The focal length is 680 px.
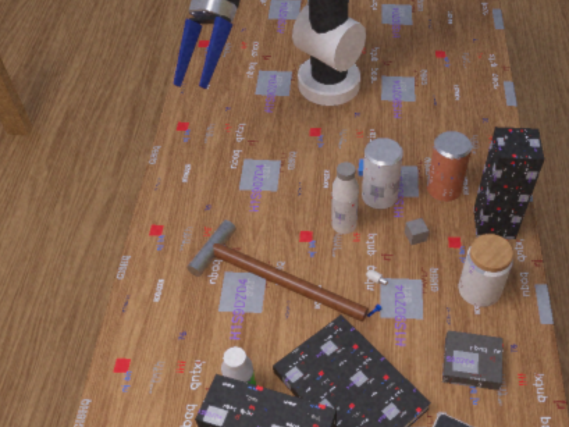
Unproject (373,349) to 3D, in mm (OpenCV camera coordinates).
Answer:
(137, 210, 1035)

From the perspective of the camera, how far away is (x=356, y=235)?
120.5cm

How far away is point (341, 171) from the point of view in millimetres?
1109

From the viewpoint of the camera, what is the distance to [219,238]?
1185 mm

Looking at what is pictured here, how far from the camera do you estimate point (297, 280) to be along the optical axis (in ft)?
3.679

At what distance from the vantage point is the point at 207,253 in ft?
3.826

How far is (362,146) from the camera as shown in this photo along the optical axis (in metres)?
1.345

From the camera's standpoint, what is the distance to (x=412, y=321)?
108.7cm

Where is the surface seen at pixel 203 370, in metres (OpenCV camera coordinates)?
(-0.122, 0.241, 1.055)

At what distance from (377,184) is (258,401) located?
1.660ft

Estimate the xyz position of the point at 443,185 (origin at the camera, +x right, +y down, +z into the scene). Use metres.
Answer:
(0.284, -0.050, 1.210)

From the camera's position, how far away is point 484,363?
1.003 metres

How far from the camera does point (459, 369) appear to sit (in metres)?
1.000
